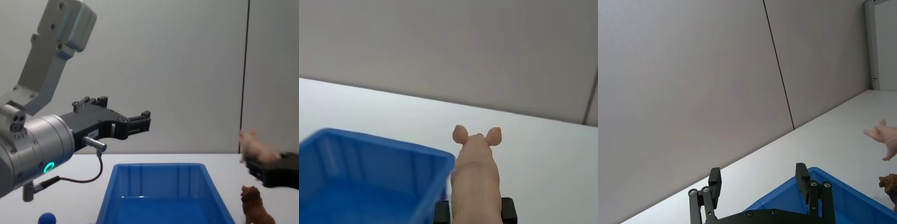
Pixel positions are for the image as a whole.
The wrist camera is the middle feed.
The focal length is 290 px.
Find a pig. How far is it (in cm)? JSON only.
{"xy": [474, 187], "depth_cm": 14.8}
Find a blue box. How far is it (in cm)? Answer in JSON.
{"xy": [343, 151], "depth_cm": 36.0}
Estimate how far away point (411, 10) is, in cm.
52.1
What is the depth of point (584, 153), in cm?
45.3
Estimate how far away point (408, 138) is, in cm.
47.5
